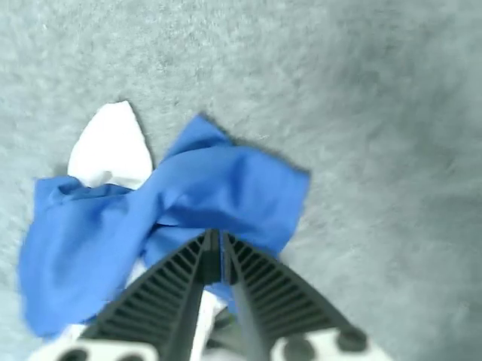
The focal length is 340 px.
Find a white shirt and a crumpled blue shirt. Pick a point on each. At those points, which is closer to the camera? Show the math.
White shirt: at (111, 145), depth ≈ 28.7 cm
Crumpled blue shirt: at (219, 191), depth ≈ 25.4 cm
Comparison: 25.4 < 28.7
Closer to the camera: crumpled blue shirt
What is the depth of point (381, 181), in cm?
25.9
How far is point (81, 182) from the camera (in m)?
0.292
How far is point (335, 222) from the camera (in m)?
0.268
